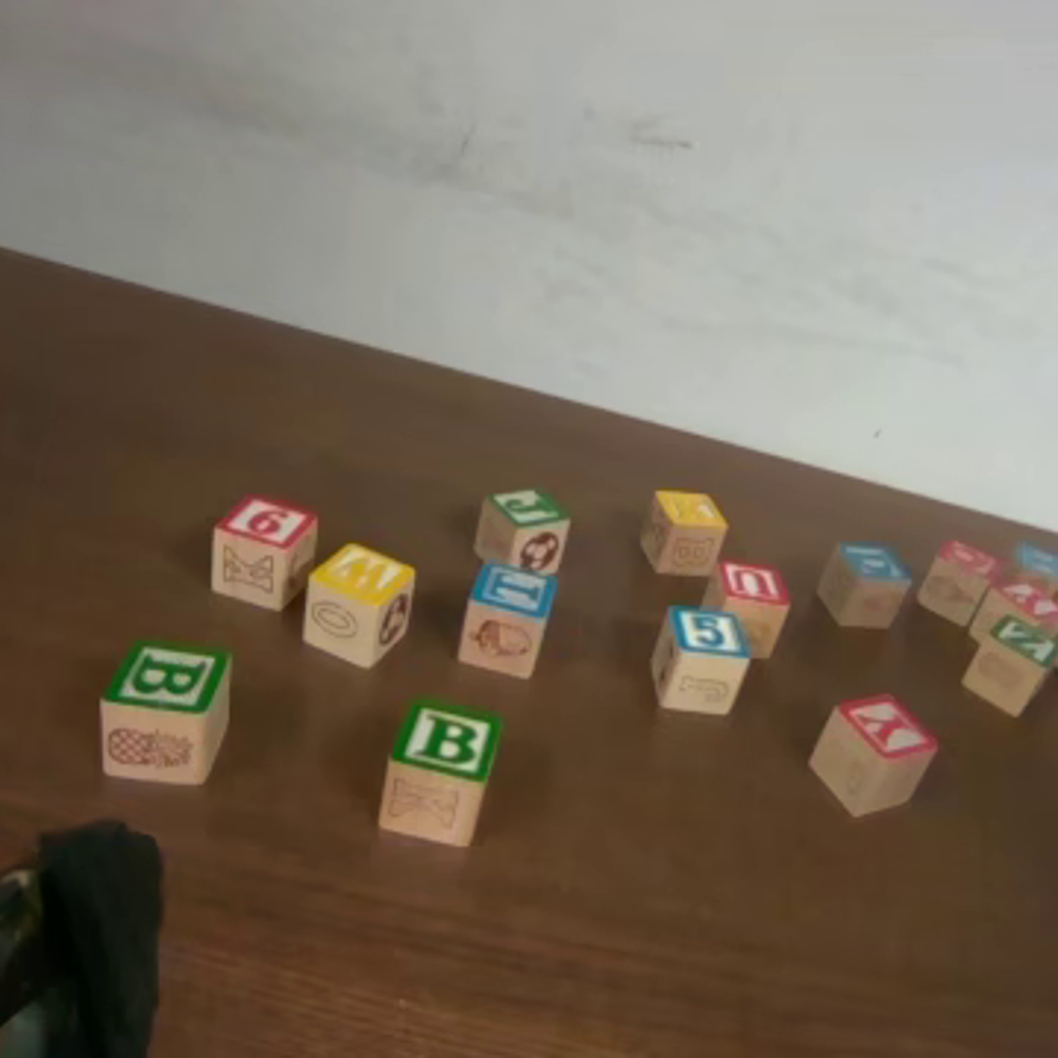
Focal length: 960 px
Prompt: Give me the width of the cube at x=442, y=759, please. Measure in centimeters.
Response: 3.0 centimeters wide.

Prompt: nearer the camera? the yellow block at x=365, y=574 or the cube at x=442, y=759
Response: The cube, by the look of it.

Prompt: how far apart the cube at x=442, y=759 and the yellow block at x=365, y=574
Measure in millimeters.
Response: Roughly 98 millimeters.

